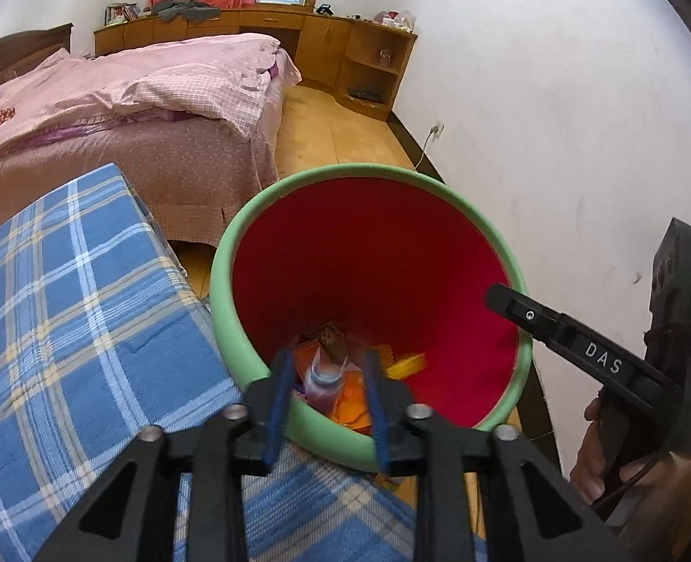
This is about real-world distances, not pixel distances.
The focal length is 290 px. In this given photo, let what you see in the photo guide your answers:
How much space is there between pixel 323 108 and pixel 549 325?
7.709ft

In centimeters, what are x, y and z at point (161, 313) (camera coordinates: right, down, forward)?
(-11.3, 2.0, 15.3)

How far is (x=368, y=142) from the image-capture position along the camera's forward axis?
5.712 feet

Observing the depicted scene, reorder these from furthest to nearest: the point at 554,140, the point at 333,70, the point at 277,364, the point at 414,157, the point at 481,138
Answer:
1. the point at 333,70
2. the point at 414,157
3. the point at 481,138
4. the point at 554,140
5. the point at 277,364

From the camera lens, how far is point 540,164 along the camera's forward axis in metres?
0.77

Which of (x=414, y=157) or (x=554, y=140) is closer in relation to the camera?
(x=554, y=140)

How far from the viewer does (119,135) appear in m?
0.48

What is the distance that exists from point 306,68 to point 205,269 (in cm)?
243.9

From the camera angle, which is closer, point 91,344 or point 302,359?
point 91,344

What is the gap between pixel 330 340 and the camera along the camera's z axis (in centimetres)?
38.5

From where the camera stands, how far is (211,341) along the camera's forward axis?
0.15m

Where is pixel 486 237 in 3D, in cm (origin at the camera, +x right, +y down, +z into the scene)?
(13.2, -4.0, 24.7)

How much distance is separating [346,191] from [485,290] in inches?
6.29

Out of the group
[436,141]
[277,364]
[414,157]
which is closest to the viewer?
[277,364]

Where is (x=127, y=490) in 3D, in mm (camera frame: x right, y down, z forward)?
(-52, 51, 42)

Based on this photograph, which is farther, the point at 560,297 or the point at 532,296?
the point at 532,296

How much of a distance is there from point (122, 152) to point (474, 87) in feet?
4.66

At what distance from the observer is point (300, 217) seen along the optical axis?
0.24 meters

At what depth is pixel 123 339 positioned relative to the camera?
0.442 ft

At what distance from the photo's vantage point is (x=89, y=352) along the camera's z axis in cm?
12.1

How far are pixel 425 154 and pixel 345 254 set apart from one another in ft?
4.90

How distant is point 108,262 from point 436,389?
319 mm

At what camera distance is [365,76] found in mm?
2036
